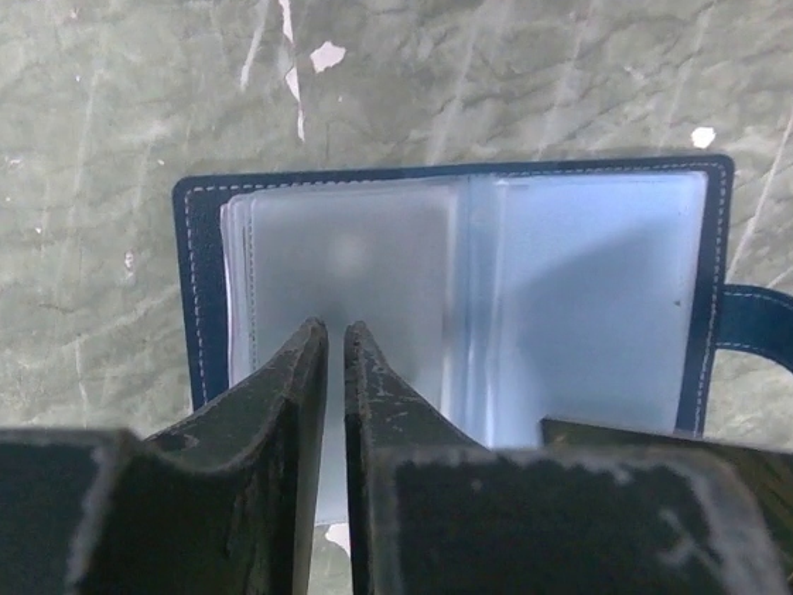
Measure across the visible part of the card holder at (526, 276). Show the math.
Physical size ≈ 17.4 cm
Edge pixels: (187, 318), (781, 294)
Apparent size = √((781 − 187)² + (318 − 294)²) = 594 px
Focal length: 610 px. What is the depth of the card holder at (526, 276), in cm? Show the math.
Distance from the camera = focal length × physical size / apparent size = 610 × 17.4 / 594 = 17.9 cm
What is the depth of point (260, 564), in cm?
6.4
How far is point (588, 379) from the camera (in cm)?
17.8
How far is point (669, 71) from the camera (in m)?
0.17
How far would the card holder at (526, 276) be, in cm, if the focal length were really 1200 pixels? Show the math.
Distance from the camera = focal length × physical size / apparent size = 1200 × 17.4 / 594 = 35.2 cm
